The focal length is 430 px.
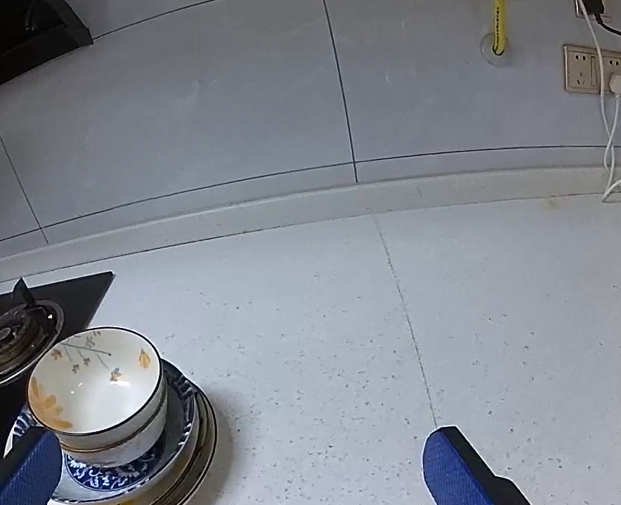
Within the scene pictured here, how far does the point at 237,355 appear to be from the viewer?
484 mm

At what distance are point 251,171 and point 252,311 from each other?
0.260 metres

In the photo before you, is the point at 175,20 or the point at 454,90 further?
the point at 454,90

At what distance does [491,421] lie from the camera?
14.09 inches

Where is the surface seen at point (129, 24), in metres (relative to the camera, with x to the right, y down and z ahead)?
(-0.258, -0.364, 0.559)

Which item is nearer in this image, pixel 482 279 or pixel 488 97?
pixel 482 279

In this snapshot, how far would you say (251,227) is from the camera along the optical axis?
73.6 centimetres

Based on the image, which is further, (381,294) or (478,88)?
(478,88)

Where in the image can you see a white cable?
[610, 119]

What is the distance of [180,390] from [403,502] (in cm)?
21.7

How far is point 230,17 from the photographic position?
1.872ft

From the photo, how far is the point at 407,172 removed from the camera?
0.713 metres

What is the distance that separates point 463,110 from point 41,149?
0.725m

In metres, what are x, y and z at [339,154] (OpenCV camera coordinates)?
(0.050, -0.159, 0.695)

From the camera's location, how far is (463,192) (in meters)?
0.713

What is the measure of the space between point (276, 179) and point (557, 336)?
48.8 centimetres

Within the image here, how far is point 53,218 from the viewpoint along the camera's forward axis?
72.1 cm

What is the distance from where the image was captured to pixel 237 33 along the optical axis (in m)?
0.585

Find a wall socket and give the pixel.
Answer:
(590, 70)
